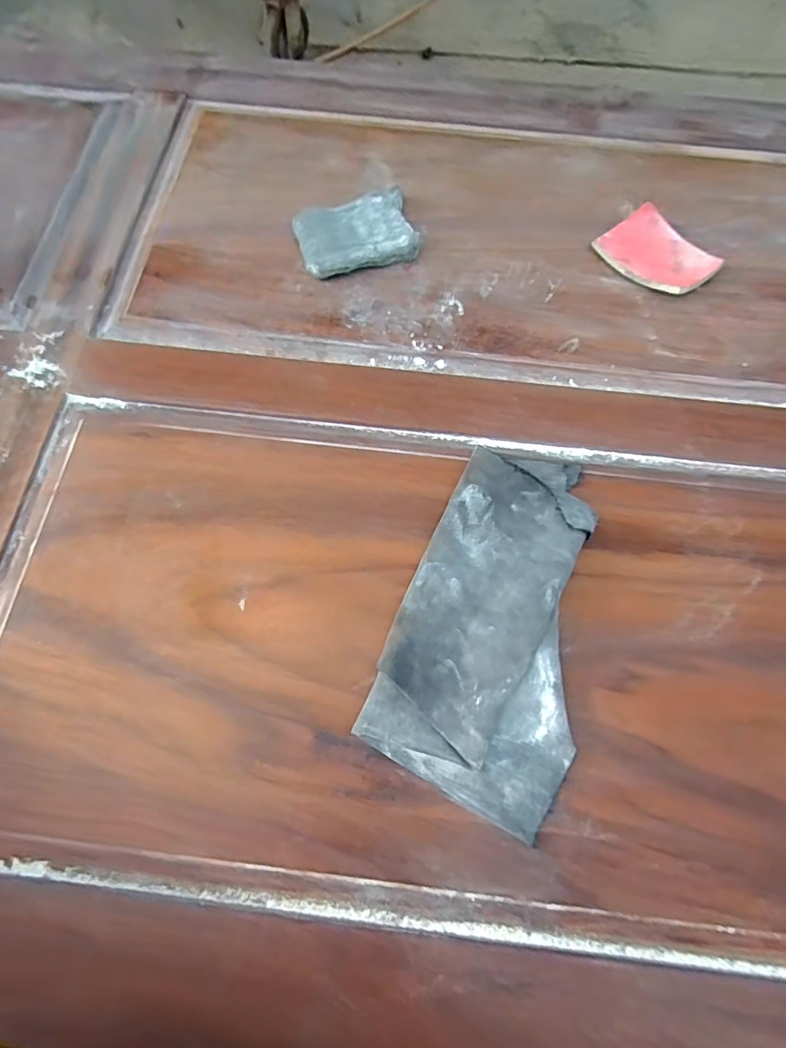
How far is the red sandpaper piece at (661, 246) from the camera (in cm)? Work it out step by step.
Endpoints: (617, 223), (699, 287)
Actual size ≈ 9.9 cm
Size in the image = √((699 − 617)² + (287 − 223)²) = 104 px
Focal length ≈ 530 px
Distance = focal length × actual size / size in the image = 530 × 9.9 / 104 = 50.5 cm
